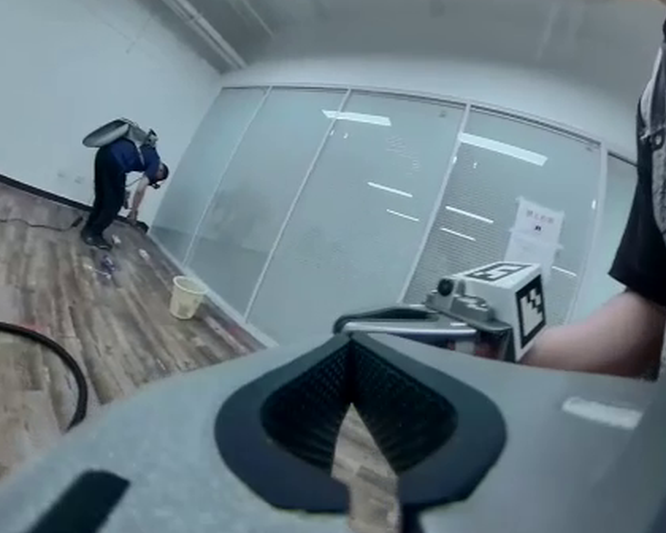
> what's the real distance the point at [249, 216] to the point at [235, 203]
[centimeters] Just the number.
26.8
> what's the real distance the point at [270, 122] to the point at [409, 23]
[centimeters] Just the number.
187.1
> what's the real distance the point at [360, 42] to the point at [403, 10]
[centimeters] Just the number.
64.3
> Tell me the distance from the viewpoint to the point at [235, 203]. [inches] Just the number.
88.2
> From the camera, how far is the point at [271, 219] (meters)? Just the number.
2.033
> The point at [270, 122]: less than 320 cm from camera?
Yes
